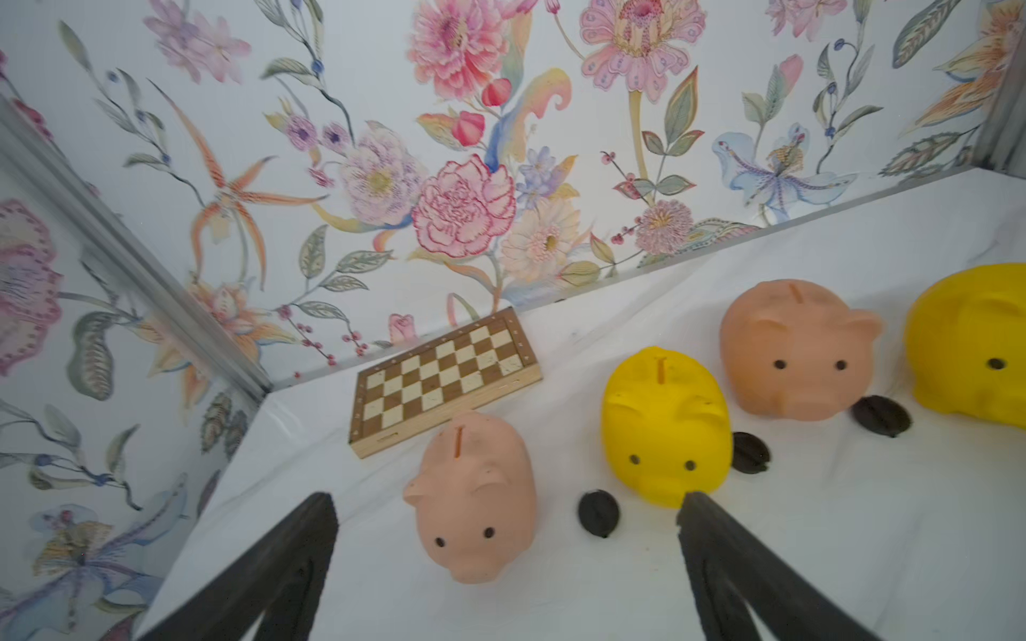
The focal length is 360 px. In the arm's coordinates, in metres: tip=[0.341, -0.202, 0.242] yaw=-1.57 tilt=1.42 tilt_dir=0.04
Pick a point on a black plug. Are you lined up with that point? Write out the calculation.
Black plug: pixel (598, 514)
Where the gripper would land if lowered vertically: below the picture
Gap right in the picture ≈ 0.015 m
Gap up in the picture ≈ 0.105 m
Picture right, in the arm's axes = (cos(yaw), sin(yaw)) = (cos(-1.57), sin(-1.57)) = (0.001, -1.000)
Picture up, in the arm's axes = (-sin(yaw), cos(yaw)) = (1.000, 0.001)
Move = gap right * picture right + gap up * picture up = 0.015 * (0.001, -1.000) + 0.105 * (1.000, 0.001) = (0.105, -0.015) m
Target = tip + move = (0.341, -0.202) + (0.105, -0.015) = (0.446, -0.217) m
Distance to move = sqrt(0.105^2 + (-0.015)^2) = 0.106 m
Lined up (within 0.02 m)? 0.106 >= 0.02, so no
